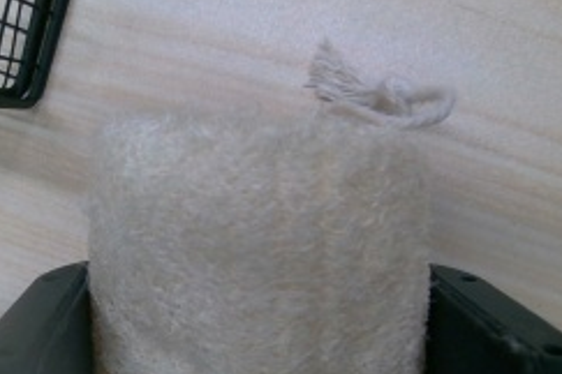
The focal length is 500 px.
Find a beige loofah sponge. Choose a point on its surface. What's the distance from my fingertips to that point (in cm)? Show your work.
Where the fingertips would meet: at (247, 294), depth ≈ 11.2 cm
Beige loofah sponge: at (255, 335), depth ≈ 7.5 cm
Forward = object depth − fingertip depth = 7.5 − 11.2 = -3.7 cm
Right of the fingertips ≈ -0.2 cm
Down from the fingertips ≈ 0.4 cm
Distance = √(forward² + right² + down²) = √((-3.7)² + (-0.2)² + 0.4²) = 3.7 cm
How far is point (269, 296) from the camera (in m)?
0.074
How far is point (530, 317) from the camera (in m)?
0.075
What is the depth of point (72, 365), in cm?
8.3
